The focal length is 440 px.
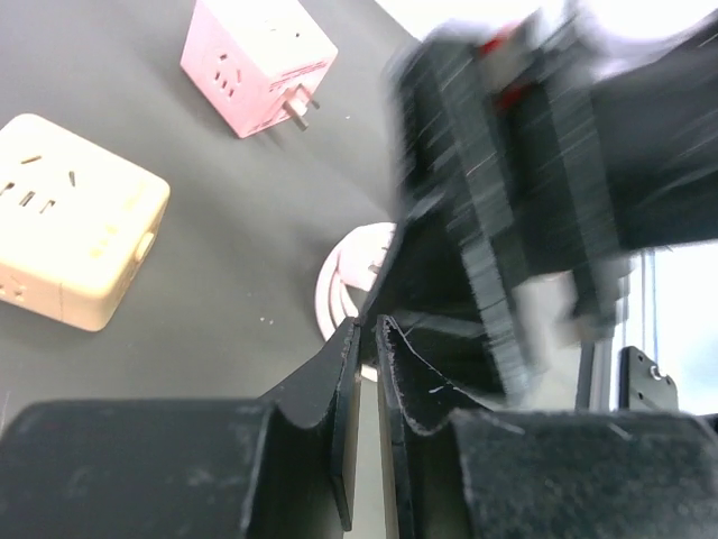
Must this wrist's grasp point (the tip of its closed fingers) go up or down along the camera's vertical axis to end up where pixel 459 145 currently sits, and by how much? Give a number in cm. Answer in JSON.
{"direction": "up", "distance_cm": 4.9}

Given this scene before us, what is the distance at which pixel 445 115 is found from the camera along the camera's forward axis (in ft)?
0.34

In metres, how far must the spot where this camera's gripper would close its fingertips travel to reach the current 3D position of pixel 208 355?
0.10

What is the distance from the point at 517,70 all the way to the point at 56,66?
0.797ft

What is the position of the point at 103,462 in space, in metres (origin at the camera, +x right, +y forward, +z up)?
(-0.019, 0.031, -0.014)

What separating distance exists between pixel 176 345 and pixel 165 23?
0.694 feet

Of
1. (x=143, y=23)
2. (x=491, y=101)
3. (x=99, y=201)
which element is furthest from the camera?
(x=143, y=23)

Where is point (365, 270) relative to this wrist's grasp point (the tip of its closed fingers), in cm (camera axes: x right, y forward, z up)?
(-0.1, 12.4, 1.9)

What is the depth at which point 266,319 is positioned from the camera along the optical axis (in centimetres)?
23.7

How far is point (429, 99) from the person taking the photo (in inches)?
4.10

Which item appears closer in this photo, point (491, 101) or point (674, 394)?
point (491, 101)

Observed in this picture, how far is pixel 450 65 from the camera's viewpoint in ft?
0.33

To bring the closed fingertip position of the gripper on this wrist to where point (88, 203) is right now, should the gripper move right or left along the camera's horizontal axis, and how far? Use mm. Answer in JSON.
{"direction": "left", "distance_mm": 100}

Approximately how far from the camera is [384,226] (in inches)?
11.80

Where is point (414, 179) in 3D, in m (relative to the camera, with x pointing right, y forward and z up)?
(0.013, 0.118, 0.025)

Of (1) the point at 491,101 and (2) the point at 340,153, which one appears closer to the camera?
(1) the point at 491,101

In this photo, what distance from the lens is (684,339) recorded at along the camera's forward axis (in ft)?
1.59

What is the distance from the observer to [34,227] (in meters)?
0.14

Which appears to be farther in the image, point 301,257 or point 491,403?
point 301,257

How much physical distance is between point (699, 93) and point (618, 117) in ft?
0.06

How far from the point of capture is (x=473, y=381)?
13.5 cm

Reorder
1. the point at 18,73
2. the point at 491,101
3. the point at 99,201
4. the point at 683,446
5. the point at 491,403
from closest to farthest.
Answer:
the point at 683,446 → the point at 491,101 → the point at 491,403 → the point at 99,201 → the point at 18,73

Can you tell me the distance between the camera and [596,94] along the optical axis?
0.375 feet

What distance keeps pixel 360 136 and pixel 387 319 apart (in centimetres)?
23.0

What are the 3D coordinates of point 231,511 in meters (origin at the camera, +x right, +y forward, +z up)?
(-0.009, 0.031, -0.017)

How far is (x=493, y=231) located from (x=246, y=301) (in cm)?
16.0

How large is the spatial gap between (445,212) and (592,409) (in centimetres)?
33.0
